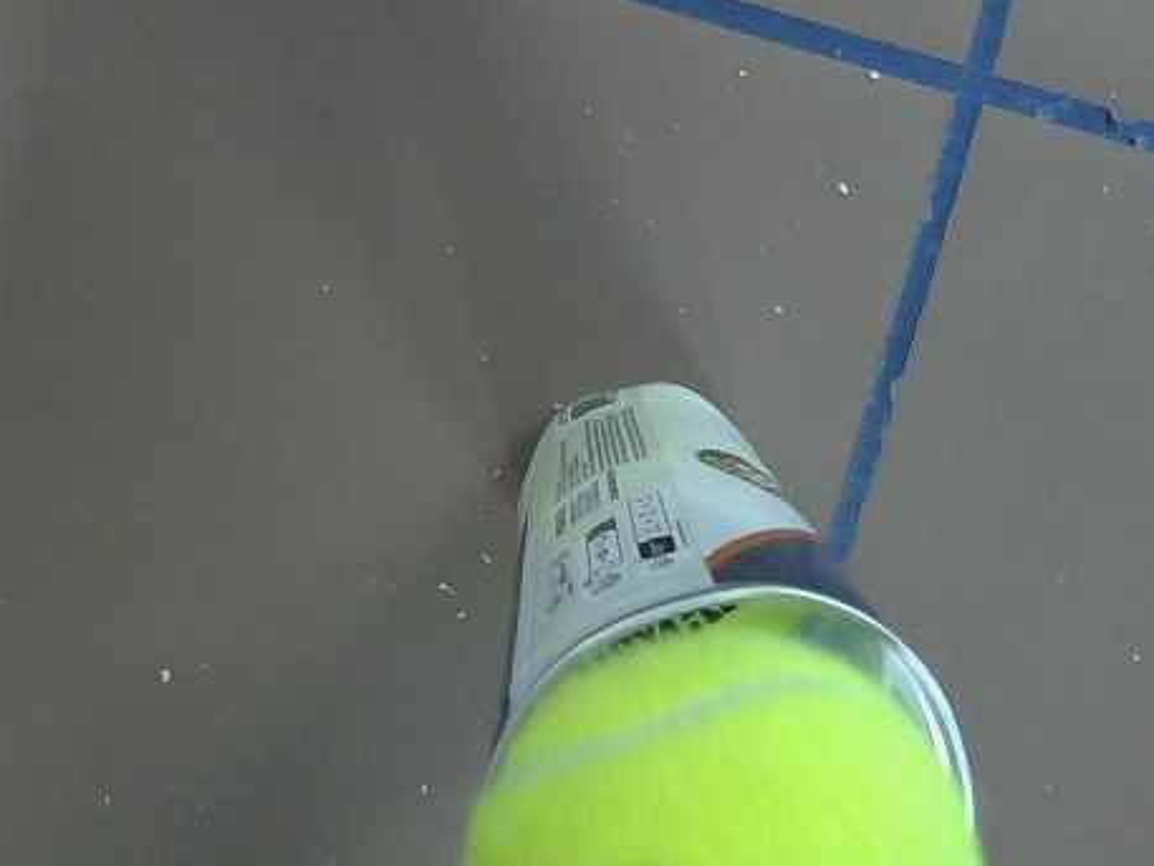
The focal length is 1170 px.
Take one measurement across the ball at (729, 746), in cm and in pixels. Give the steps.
Physical size ≈ 6.4 cm
Edges: (506, 746), (930, 746)
Size in pixels = 930 − 506 = 424 px
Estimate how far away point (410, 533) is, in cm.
38.2
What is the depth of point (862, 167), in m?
0.384
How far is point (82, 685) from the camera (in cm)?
37.7
